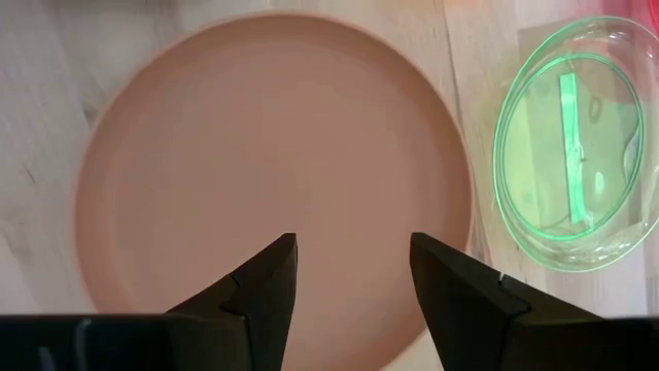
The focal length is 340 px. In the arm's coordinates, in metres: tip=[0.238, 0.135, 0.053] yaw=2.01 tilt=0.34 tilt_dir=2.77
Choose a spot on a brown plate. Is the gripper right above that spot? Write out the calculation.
Brown plate: at (268, 155)
Going straight down, the gripper lands at: (317, 209)
Gap right in the picture ~ -0.024 m
Gap up in the picture ~ 0.028 m
Picture right, in the arm's axes = (cos(yaw), sin(yaw)) = (cos(2.01), sin(2.01)) = (-0.425, 0.905)
Picture up, in the arm's axes = (-sin(yaw), cos(yaw)) = (-0.905, -0.425)
Move = gap right * picture right + gap up * picture up = -0.024 * (-0.425, 0.905) + 0.028 * (-0.905, -0.425) = (-0.015, -0.034) m
Goal = tip + move = (0.238, 0.135) + (-0.015, -0.034) = (0.223, 0.101) m
Length of the move = sqrt((-0.015)**2 + (-0.034)**2) = 0.037 m
Lined up (within 0.02 m)? 0.037 >= 0.02, so no
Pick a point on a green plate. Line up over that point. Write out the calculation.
Green plate: at (577, 144)
Going straight down, the gripper lands at: (317, 209)
Gap right in the picture ~ 0.175 m
Gap up in the picture ~ 0.033 m
Picture right, in the arm's axes = (cos(yaw), sin(yaw)) = (cos(2.01), sin(2.01)) = (-0.425, 0.905)
Picture up, in the arm's axes = (-sin(yaw), cos(yaw)) = (-0.905, -0.425)
Move = gap right * picture right + gap up * picture up = 0.175 * (-0.425, 0.905) + 0.033 * (-0.905, -0.425) = (-0.104, 0.144) m
Goal = tip + move = (0.238, 0.135) + (-0.104, 0.144) = (0.134, 0.279) m
Length of the move = sqrt((-0.104)**2 + 0.144**2) = 0.178 m
Lined up to begin with (within 0.02 m)? 0.178 >= 0.02, so no
